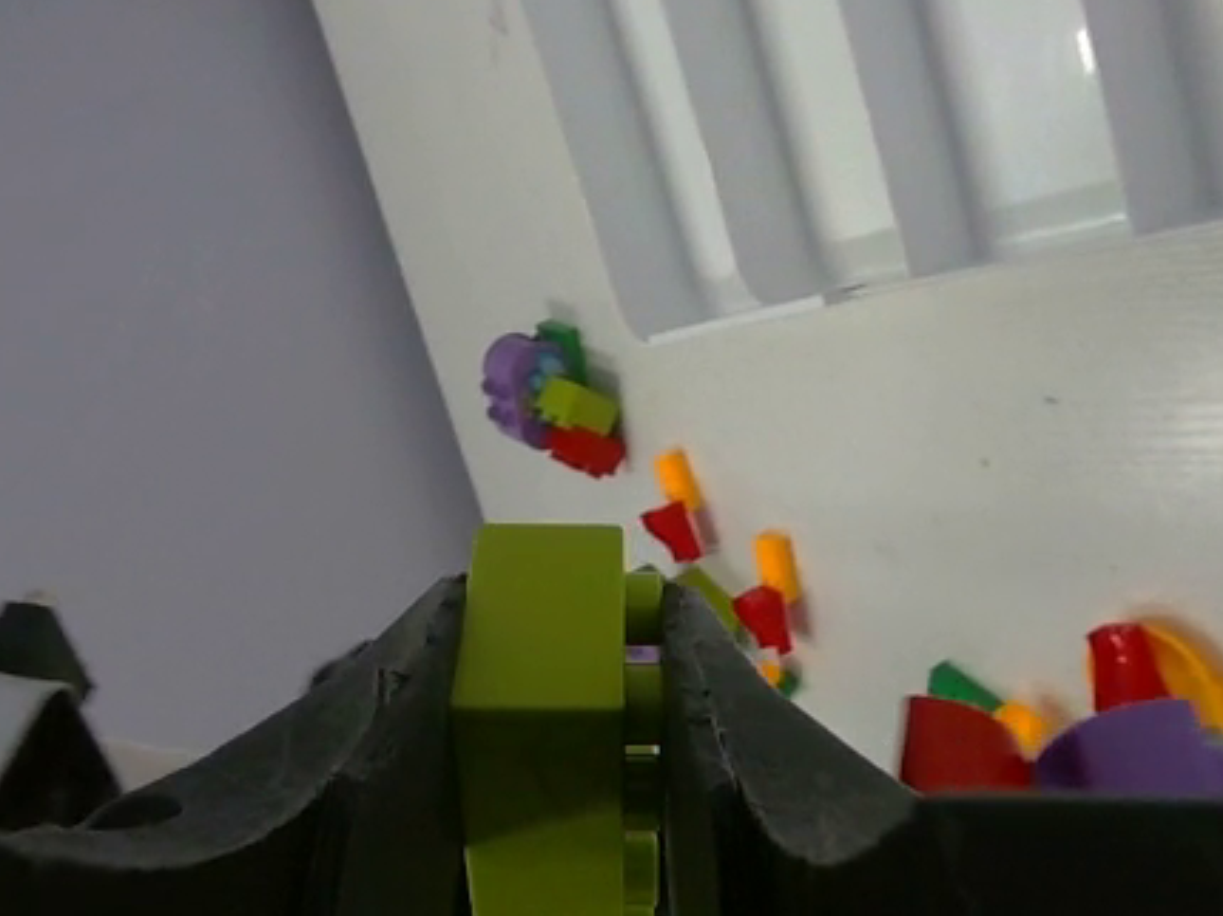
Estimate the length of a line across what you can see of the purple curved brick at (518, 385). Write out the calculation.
Physical size ~ 5.4 cm
Opposite edges: (508, 433), (529, 338)
Size in the image = sqrt((529 - 508)**2 + (433 - 338)**2) = 97 px
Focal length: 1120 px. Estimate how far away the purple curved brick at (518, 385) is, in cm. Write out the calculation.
Distance from the camera = focal length * physical size / size in the image = 1120 * 5.4 / 97 = 62.4 cm
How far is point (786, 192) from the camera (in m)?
0.429
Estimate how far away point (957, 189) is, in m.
0.363
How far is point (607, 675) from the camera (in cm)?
12.4
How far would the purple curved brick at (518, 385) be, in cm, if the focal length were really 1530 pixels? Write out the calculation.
Distance from the camera = focal length * physical size / size in the image = 1530 * 5.4 / 97 = 85.2 cm
